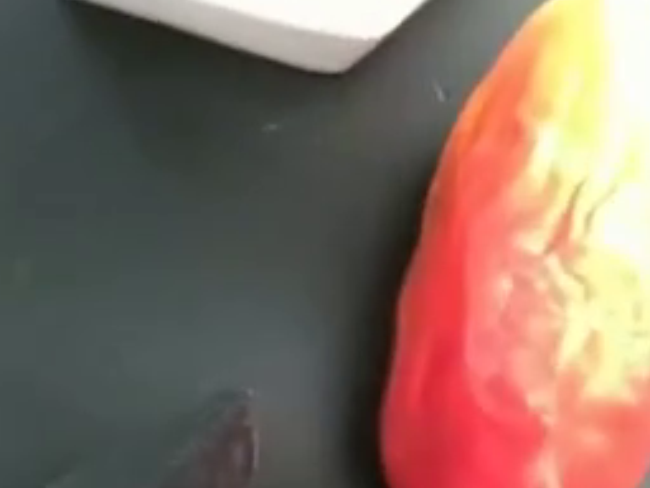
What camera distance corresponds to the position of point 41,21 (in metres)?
0.202

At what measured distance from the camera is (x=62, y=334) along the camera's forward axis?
0.183 meters

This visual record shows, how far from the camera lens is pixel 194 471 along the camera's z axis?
0.279 ft

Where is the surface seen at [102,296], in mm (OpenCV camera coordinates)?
(-47, 12, 186)

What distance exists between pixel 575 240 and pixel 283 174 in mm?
81

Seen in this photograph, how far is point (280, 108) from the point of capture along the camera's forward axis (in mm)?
202

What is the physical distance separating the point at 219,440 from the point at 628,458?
80mm

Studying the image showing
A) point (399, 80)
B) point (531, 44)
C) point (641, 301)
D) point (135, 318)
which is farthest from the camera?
point (399, 80)

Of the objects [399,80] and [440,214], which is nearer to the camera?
[440,214]

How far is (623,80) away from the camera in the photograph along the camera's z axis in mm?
147

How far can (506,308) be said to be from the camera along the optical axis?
136 mm

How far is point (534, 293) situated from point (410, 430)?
0.111 feet

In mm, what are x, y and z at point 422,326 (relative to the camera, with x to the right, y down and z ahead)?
(18, 15, 148)

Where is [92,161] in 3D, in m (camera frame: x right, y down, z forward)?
(-0.051, -0.018, 0.194)

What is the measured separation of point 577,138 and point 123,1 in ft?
0.343

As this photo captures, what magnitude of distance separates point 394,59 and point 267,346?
78 mm

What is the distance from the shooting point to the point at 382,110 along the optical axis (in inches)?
8.02

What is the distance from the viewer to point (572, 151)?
144 millimetres

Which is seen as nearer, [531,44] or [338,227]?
[531,44]

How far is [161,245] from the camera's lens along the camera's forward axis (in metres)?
0.190

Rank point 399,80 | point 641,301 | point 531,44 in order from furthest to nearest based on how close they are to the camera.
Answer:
point 399,80 → point 531,44 → point 641,301

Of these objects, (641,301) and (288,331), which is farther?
(288,331)
